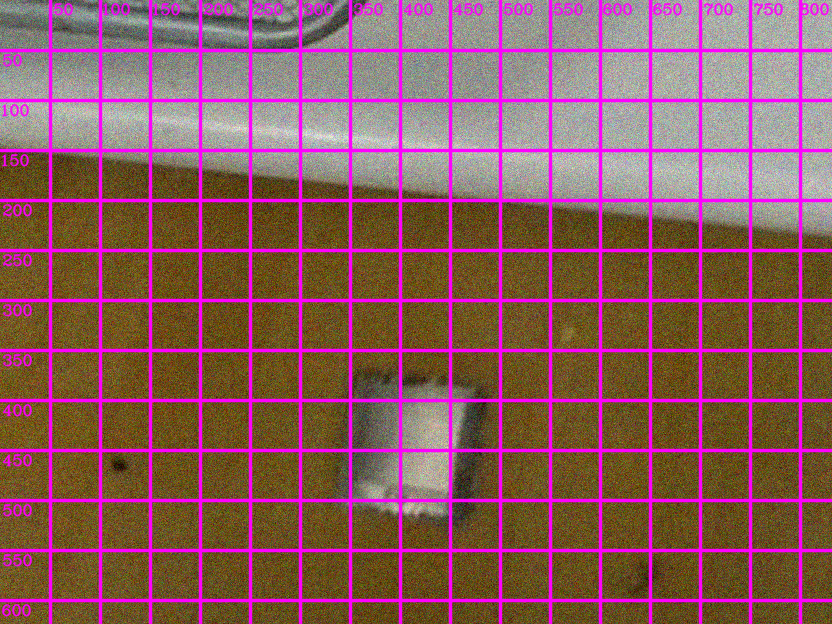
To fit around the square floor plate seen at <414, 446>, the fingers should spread 11.3 centimetres.
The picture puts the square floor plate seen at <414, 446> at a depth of 107.5 centimetres.
